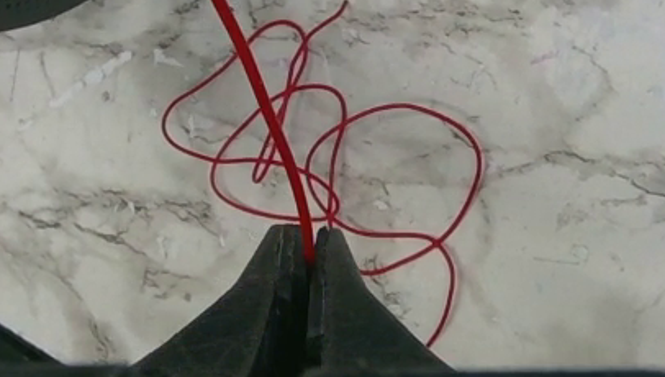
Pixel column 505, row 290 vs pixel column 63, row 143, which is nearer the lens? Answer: pixel column 505, row 290
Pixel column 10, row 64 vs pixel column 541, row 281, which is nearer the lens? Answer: pixel column 541, row 281
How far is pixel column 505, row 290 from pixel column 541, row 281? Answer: 0.015m
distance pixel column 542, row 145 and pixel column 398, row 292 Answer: 0.087m
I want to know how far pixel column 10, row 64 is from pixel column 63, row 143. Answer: 0.057m
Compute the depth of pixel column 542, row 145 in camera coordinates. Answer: 0.277m
